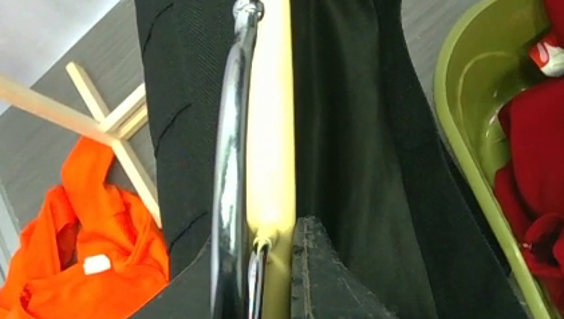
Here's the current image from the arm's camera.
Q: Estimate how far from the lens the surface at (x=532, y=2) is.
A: 15.9 in
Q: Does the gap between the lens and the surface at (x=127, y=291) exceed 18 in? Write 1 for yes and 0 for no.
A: 1
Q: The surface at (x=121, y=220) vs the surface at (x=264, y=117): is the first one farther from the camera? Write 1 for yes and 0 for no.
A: 1
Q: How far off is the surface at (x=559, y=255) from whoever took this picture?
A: 14.2 in
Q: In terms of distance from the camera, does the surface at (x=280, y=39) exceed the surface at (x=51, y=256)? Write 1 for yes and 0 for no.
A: 0
